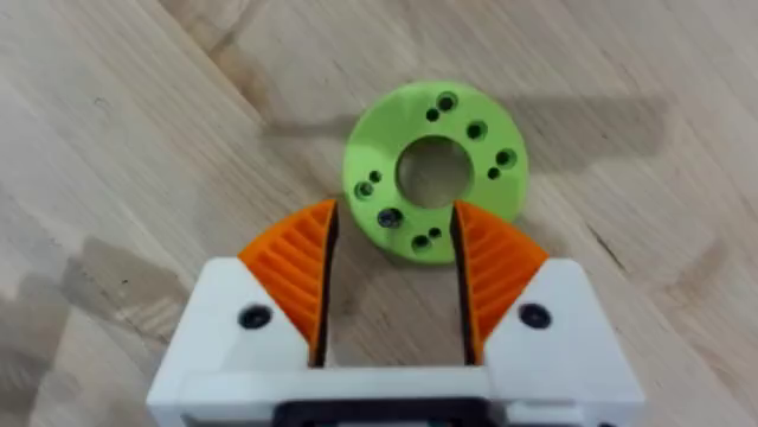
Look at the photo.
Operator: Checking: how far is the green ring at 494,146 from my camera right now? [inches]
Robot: ~7.9 in.
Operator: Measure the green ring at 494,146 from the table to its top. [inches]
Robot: ~0.8 in.
